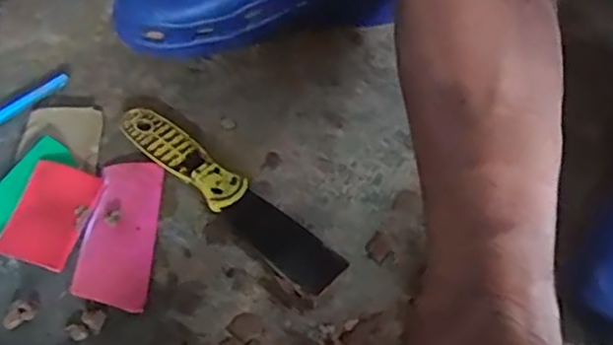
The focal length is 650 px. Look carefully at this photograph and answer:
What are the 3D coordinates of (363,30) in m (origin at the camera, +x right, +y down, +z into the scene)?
(0.045, -0.114, 0.520)

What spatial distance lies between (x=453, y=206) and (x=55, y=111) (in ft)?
1.054

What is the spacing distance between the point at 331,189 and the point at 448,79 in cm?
16.7

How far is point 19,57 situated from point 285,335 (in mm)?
317

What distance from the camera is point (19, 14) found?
0.539 meters

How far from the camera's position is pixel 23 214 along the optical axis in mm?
422

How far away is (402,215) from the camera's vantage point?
0.434m

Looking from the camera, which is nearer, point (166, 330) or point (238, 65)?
point (166, 330)

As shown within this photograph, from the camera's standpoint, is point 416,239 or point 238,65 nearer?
point 416,239

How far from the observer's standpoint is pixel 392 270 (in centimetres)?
40.8

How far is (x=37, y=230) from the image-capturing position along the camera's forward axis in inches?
16.43

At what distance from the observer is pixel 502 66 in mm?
289

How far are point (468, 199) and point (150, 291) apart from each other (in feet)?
0.707

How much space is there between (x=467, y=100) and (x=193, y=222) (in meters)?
0.211

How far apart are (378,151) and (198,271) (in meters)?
0.155

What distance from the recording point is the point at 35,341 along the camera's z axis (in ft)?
1.240

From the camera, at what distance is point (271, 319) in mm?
388

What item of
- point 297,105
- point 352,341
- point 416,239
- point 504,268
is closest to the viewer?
point 504,268

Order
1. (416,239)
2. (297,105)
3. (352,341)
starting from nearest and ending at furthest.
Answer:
(352,341) < (416,239) < (297,105)

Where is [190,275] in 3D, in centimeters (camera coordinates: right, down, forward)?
(-7.2, 6.4, 40.4)

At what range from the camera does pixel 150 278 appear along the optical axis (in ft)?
1.320

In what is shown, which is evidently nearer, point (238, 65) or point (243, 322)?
point (243, 322)

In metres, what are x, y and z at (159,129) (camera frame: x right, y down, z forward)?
(-0.105, -0.030, 0.461)
